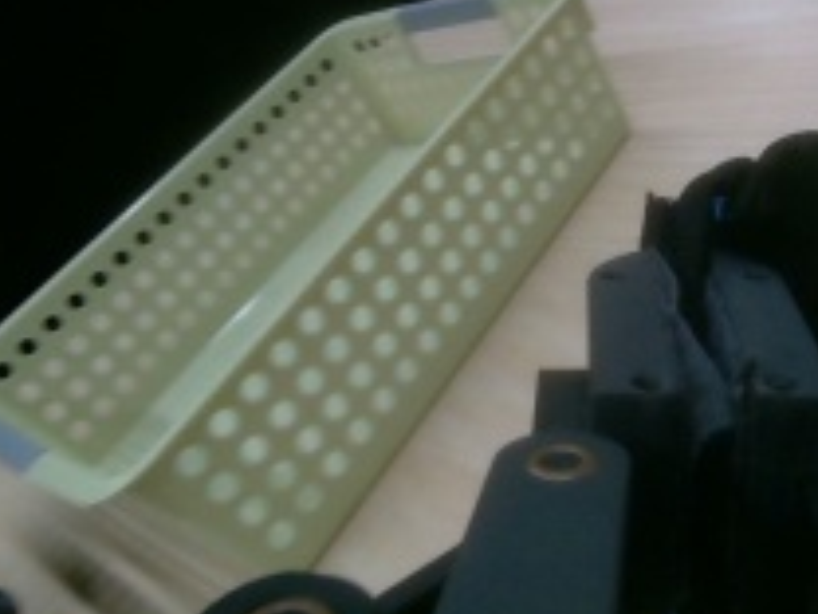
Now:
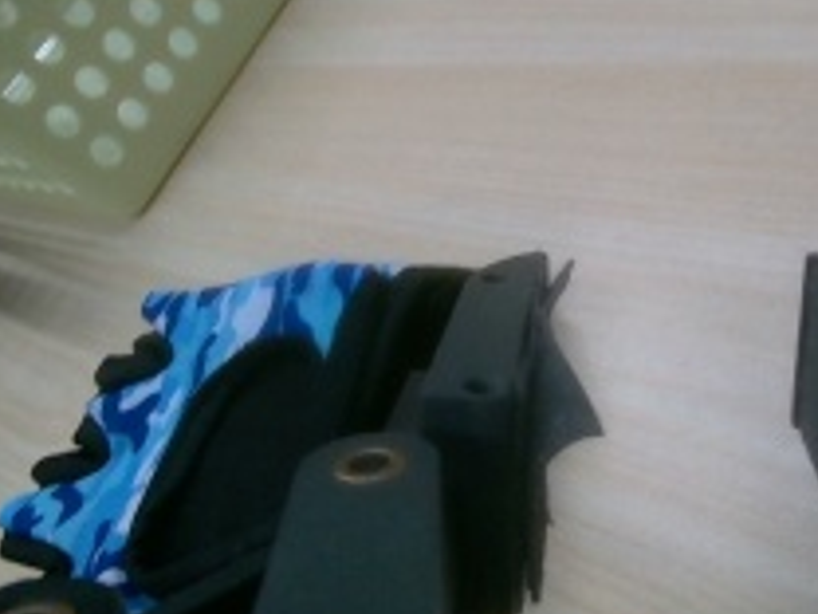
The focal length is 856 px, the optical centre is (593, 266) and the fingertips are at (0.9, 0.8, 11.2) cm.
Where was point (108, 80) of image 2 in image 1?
[295, 472]
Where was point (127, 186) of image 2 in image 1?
[290, 563]
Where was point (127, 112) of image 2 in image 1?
[305, 497]
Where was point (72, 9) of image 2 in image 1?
[279, 413]
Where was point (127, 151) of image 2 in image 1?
[297, 531]
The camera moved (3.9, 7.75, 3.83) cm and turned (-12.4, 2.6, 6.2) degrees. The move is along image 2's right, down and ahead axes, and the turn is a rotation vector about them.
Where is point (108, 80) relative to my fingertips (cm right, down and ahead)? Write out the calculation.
Same point in image 1: (295, 472)
Lens distortion: small
Without the rotation = (295, 472) rotated by (12.4, -2.6, -6.2) degrees = (275, 317)
Parallax in y = 317 - 80 = 237 px
Pixels from centre = 317 - 266 = 51 px
Depth = (focal length * move down - pixels from centre * move ahead) / parallax = (856 * 7.75 - 51 * 3.83) / 237 = (6634 - 195.33) / 237 = 6438.67 / 237 = 27.2 cm
Right of the camera ~ -15.6 cm
Down from the camera ~ -6.0 cm
Offset = (right, down, depth) - fingertips = (-15.6, -6.0, 27.2) - (0.9, 0.8, 11.2) = (-16.5, -6.8, 16.0) cm
Between the fingers? no
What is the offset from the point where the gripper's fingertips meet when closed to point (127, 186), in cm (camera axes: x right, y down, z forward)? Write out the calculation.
Same point in image 1: (290, 563)
Lens distortion: small
Without the rotation = (290, 563) rotated by (12.4, -2.6, -6.2) degrees = (286, 402)
Parallax in y = 402 - 186 = 216 px
Pixels from centre = 402 - 266 = 136 px
Depth = (focal length * move down - pixels from centre * move ahead) / parallax = (856 * 7.75 - 136 * 3.83) / 216 = (6634 - 520.88) / 216 = 6113.12 / 216 = 28.3 cm
Right of the camera = (x - centre x) * depth / focal length = (127 - 593) * 28.3 / 856 = -15.4 cm
Down from the camera = (y - centre y) * depth / focal length = (186 - 266) * 28.3 / 856 = -2.6 cm
Offset = (right, down, depth) - fingertips = (-15.4, -2.6, 28.3) - (0.9, 0.8, 11.2) = (-16.3, -3.4, 17.1) cm
Between the fingers? no
